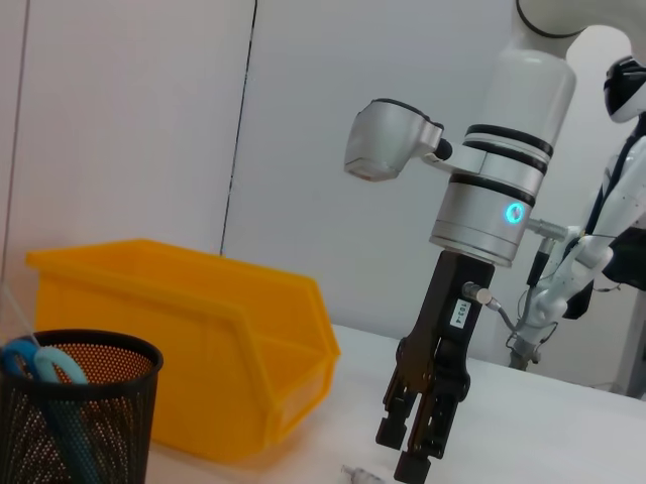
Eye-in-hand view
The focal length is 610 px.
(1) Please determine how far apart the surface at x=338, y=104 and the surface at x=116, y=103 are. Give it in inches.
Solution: 12.8 inches.
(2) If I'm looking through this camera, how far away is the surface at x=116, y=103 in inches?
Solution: 24.3 inches.
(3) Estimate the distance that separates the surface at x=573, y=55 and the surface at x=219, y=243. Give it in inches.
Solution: 80.8 inches.
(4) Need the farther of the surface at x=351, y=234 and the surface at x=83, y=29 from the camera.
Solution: The surface at x=351, y=234.
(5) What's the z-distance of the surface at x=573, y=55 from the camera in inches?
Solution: 95.8 inches.
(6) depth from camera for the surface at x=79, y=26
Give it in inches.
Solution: 21.7 inches.
